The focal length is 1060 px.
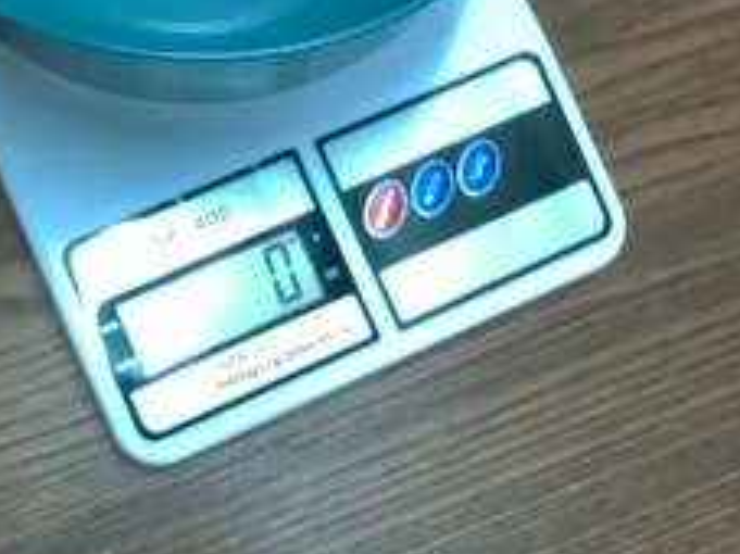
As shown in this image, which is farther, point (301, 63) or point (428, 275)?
point (428, 275)

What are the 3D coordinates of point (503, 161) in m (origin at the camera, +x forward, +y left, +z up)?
(0.300, -0.035, 0.031)

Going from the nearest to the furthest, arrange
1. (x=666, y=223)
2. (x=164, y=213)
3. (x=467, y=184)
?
(x=164, y=213) < (x=467, y=184) < (x=666, y=223)

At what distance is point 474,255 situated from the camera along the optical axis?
295 millimetres

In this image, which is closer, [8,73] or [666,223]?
[8,73]

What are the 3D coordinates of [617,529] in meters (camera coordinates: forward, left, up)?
(0.301, -0.068, -0.070)

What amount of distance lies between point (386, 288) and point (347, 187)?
0.095 ft

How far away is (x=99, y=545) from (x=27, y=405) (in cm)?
4.3

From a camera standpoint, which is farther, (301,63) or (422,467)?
(422,467)

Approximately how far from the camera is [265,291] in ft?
0.92

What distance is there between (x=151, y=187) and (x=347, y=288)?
5.8 centimetres

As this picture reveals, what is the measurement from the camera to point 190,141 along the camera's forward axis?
0.28 m

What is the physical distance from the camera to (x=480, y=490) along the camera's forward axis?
296 millimetres

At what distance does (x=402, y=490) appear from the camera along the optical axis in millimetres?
292

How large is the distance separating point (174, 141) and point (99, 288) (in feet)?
0.14

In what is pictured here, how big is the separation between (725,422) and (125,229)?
178mm

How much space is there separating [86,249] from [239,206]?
0.04m

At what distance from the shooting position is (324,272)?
0.28 m

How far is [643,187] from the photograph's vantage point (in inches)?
12.86

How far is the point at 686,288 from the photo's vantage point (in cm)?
32.2

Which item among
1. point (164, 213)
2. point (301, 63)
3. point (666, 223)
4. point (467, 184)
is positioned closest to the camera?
point (301, 63)

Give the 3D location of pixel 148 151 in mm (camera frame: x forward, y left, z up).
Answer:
(279, 59, 33)

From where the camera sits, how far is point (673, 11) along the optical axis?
34.3 cm
